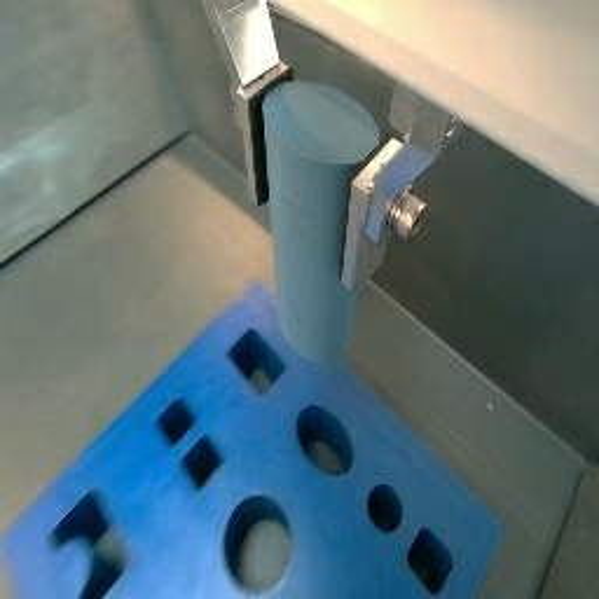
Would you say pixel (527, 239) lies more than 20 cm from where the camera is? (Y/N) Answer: Y.
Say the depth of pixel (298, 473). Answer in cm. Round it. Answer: 25 cm.
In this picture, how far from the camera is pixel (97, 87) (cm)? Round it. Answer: 48 cm.
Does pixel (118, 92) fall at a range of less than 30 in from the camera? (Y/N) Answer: Y.
